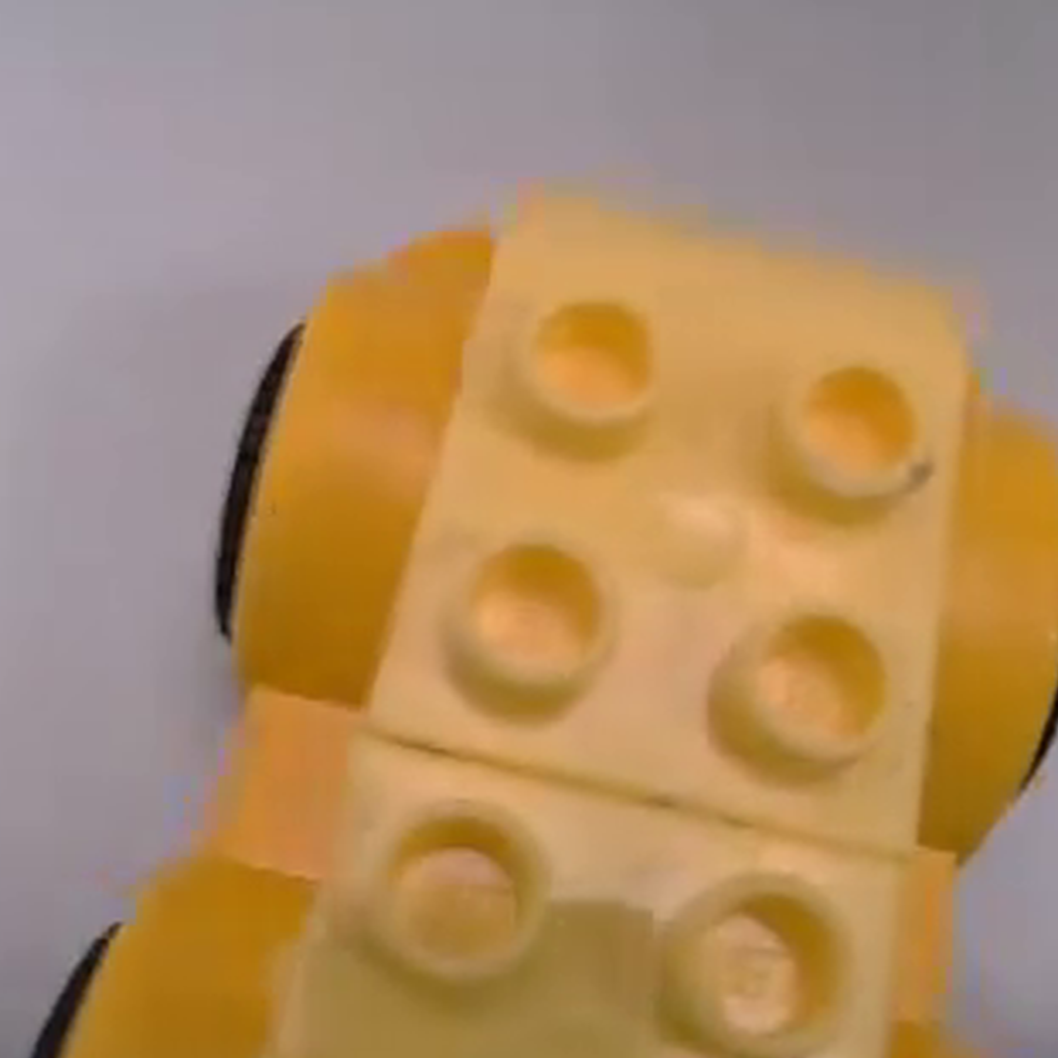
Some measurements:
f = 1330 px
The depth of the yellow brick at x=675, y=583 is 77 millimetres.
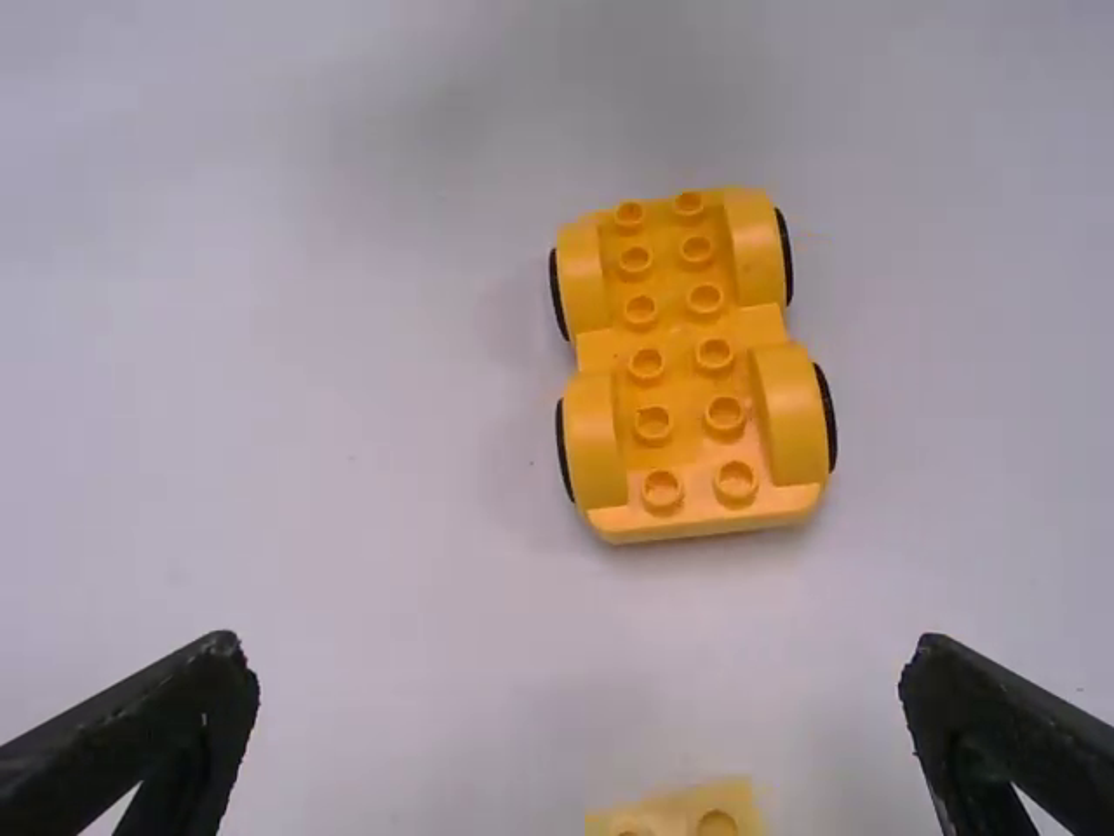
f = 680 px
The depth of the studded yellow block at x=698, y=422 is 151 millimetres.
